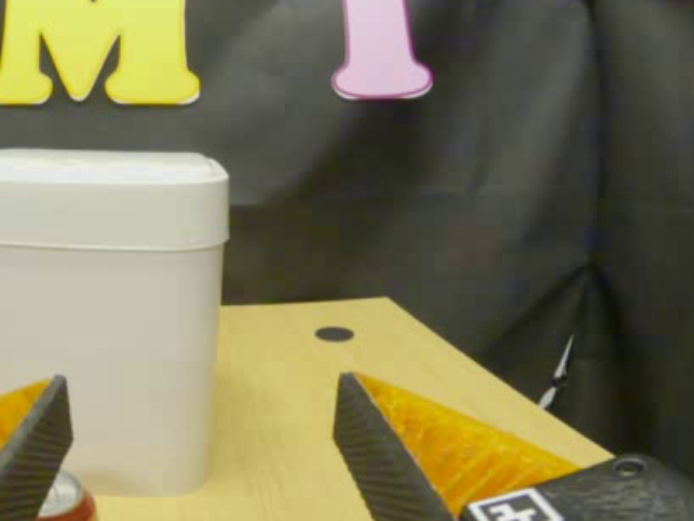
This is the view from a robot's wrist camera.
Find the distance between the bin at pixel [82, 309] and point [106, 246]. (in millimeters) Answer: 52 millimetres
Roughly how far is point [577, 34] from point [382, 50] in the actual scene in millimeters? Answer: 400 millimetres
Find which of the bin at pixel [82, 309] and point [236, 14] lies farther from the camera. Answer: point [236, 14]
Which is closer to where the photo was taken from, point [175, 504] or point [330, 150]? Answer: point [175, 504]
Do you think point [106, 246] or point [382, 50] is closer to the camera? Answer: point [106, 246]
